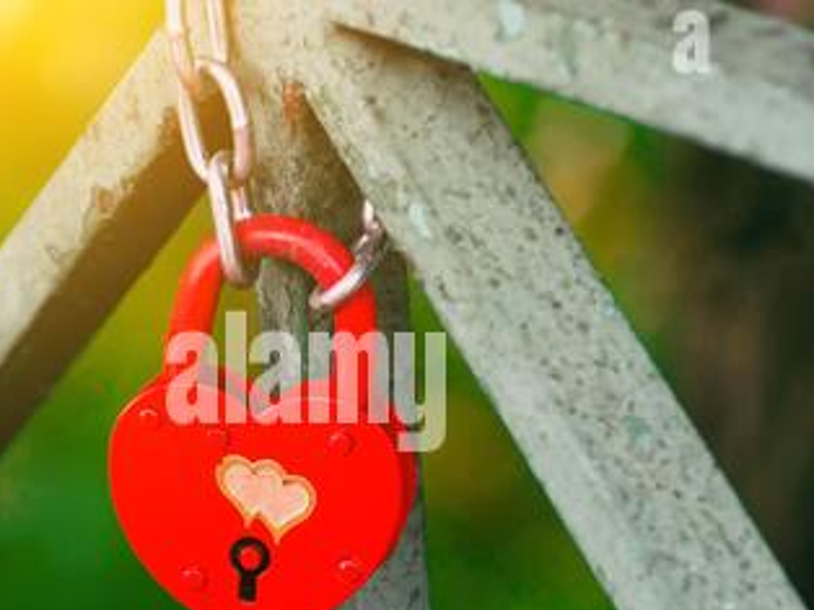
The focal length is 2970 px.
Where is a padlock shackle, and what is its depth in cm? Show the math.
Position in the image: (281, 247)
Endpoints: (180, 284), (353, 263)
Span in pixels = sqrt((353 - 180)^2 + (284 - 263)^2) = 174 px
Real span ≈ 3.1 cm
Depth = focal length * real span / span in pixels = 2970 * 3.1 / 174 = 52.9 cm
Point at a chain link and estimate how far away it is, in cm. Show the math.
Position in the image: (361, 266)
Endpoints: (327, 310), (379, 221)
Span in pixels = sqrt((379 - 327)^2 + (310 - 221)^2) = 103 px
Real span ≈ 1.8 cm
Depth = focal length * real span / span in pixels = 2970 * 1.8 / 103 = 51.9 cm
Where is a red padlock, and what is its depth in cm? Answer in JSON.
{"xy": [260, 471], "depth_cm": 54.5}
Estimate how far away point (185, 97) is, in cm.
52.6
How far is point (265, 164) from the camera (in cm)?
53.9
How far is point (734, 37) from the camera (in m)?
0.461
